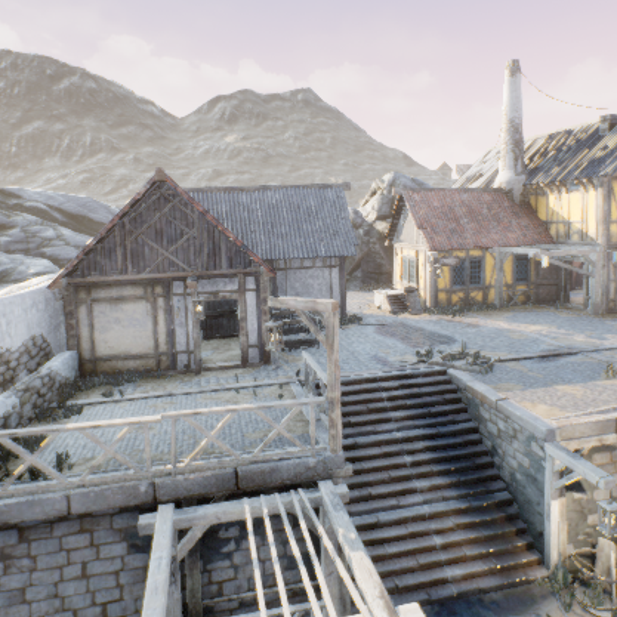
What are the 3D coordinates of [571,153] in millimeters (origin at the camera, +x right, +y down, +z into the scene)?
(12589, -7499, 22207)

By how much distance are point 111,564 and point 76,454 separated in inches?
86.7

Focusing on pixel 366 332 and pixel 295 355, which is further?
pixel 366 332

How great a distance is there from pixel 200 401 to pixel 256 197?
1099cm

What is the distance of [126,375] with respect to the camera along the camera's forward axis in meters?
14.1

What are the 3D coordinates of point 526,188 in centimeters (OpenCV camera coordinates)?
(1109, -620, 2383)

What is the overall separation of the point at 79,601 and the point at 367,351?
10360 mm

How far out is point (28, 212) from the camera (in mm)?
29351

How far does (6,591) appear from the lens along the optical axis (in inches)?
333

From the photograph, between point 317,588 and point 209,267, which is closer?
point 317,588

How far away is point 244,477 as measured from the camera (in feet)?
29.7

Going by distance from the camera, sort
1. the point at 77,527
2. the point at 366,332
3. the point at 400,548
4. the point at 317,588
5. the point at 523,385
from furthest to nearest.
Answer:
the point at 366,332, the point at 523,385, the point at 400,548, the point at 317,588, the point at 77,527

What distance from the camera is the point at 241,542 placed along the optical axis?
9283mm

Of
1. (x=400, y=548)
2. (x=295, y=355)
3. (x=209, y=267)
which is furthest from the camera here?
(x=295, y=355)

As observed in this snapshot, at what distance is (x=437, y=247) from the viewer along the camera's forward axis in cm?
2141

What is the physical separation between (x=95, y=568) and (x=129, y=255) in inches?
306

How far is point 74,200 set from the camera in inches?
1271

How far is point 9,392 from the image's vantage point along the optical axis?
10764mm

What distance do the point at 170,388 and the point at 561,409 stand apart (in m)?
9.89

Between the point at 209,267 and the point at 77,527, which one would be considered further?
the point at 209,267

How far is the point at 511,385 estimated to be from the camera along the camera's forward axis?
12.9m

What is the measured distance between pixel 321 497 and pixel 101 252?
29.6ft

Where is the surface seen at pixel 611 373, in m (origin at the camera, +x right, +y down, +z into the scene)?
(8.25, 1.70, 13.23)
